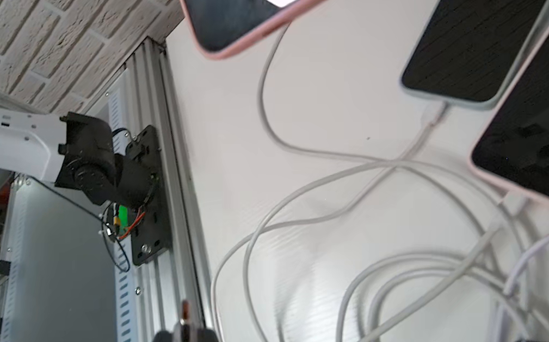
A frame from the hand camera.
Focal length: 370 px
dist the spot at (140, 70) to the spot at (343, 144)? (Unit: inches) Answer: 17 inches.
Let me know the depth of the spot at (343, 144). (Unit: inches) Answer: 15 inches.
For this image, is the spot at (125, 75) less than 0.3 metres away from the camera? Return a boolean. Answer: False
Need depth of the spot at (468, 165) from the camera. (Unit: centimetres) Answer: 31 centimetres.
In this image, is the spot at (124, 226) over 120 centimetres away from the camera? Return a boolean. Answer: False
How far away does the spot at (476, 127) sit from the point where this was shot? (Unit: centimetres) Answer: 32 centimetres.
